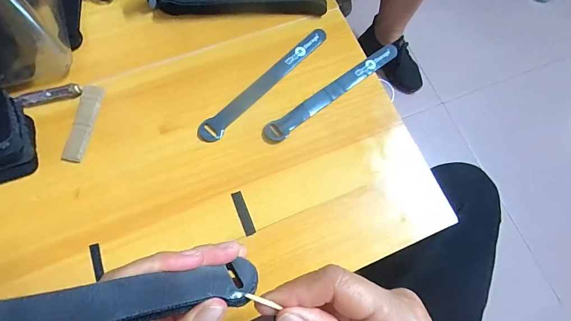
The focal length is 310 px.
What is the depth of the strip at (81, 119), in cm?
34.3
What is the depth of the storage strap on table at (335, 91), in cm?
37.5
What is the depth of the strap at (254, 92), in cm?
37.4
